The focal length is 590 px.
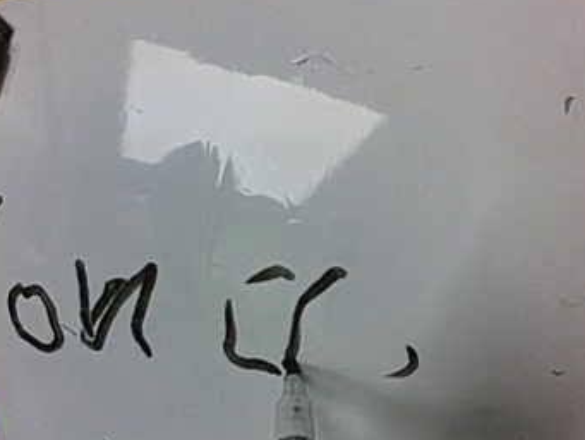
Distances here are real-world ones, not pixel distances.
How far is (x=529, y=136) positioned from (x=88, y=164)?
0.310ft

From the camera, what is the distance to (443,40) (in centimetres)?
10.8

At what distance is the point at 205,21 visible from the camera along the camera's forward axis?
117 millimetres

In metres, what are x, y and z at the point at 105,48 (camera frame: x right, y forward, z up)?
(-0.041, 0.123, 0.038)

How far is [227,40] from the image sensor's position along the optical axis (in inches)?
4.61

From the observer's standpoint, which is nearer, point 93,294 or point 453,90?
point 453,90

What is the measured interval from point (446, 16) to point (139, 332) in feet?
0.318

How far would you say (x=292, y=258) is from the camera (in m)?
0.124

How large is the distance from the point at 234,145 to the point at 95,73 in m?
0.037

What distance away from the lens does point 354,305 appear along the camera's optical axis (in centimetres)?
12.3

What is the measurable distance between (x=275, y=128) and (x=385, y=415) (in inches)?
2.63

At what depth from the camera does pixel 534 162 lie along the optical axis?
0.357ft

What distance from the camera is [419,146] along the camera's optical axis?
113 millimetres

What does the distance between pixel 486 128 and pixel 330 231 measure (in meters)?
0.038

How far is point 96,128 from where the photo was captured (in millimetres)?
128

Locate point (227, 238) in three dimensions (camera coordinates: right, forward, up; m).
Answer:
(-0.014, 0.126, -0.004)

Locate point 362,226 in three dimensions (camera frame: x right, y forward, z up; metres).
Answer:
(0.014, 0.119, -0.001)

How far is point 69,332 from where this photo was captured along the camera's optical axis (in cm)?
14.0

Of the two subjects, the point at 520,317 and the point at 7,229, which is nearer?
the point at 520,317
